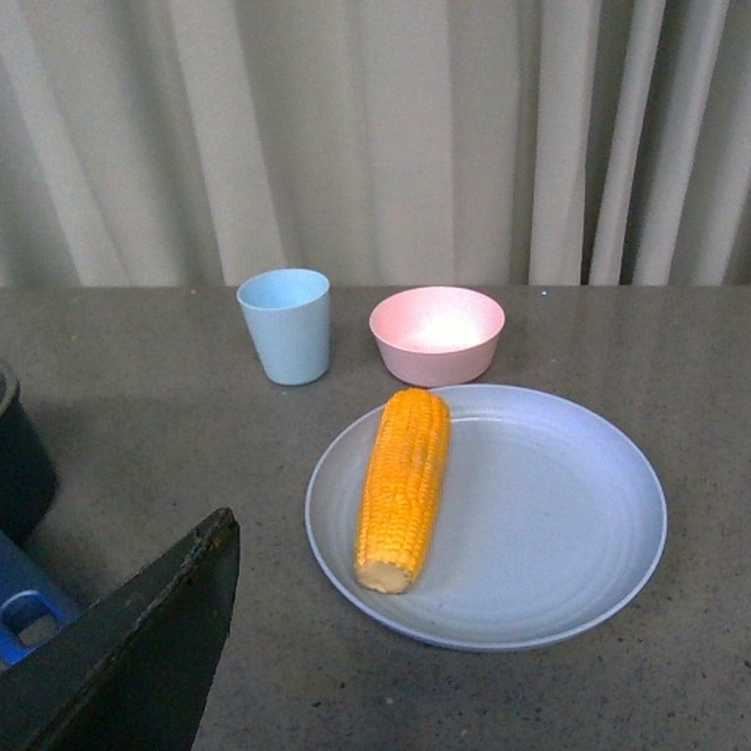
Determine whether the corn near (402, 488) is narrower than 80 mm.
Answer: yep
